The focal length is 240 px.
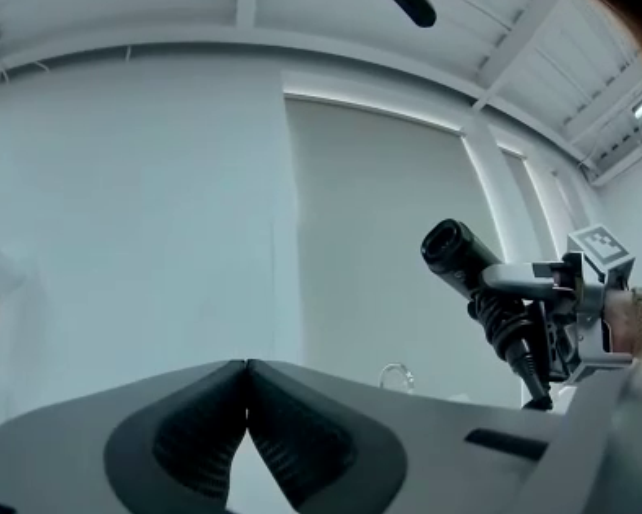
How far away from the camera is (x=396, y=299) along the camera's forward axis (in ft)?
4.37

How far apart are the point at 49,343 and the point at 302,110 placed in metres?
1.91

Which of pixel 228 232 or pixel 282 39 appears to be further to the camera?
pixel 282 39

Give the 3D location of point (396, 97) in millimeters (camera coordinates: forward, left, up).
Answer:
(1741, -642, 1203)

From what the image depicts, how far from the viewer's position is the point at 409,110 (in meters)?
1.87

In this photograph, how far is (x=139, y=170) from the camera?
0.87 m

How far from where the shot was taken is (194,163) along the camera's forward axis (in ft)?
3.20

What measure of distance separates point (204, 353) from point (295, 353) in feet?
1.08

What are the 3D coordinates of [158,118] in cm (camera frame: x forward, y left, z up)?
(98.7, 81.1, 74.4)

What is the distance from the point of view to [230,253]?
2.972ft

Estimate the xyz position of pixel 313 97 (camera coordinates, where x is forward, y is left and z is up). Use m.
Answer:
(1.603, 0.000, 1.144)

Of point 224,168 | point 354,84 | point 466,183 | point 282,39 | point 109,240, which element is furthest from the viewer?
point 466,183

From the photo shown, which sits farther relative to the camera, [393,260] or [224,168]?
[393,260]

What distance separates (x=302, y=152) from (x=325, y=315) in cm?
94.3

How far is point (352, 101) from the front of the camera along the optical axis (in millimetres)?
1719

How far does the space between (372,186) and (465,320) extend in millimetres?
987

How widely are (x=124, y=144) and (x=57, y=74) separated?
1.14m

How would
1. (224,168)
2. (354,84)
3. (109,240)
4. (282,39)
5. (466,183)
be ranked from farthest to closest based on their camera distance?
(466,183), (354,84), (282,39), (224,168), (109,240)

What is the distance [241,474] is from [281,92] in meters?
1.88

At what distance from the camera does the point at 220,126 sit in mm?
1093

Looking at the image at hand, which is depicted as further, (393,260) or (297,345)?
(393,260)

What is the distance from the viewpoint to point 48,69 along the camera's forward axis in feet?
2.59

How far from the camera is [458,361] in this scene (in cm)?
137.5
